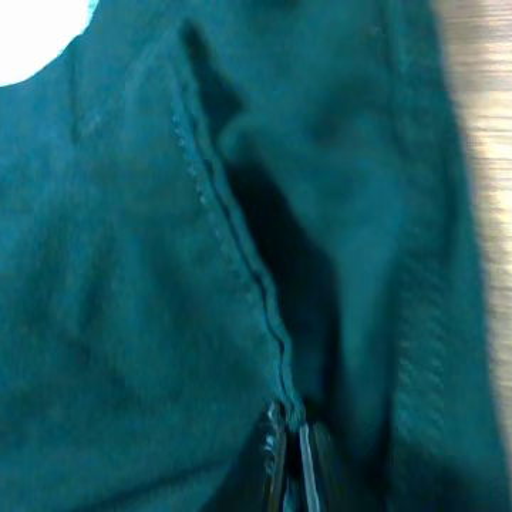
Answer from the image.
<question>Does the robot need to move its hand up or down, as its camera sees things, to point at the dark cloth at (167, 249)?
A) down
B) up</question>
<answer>B)</answer>
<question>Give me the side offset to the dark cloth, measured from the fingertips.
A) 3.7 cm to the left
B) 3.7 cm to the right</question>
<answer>A)</answer>
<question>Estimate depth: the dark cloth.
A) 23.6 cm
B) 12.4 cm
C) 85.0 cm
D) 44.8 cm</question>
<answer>B)</answer>
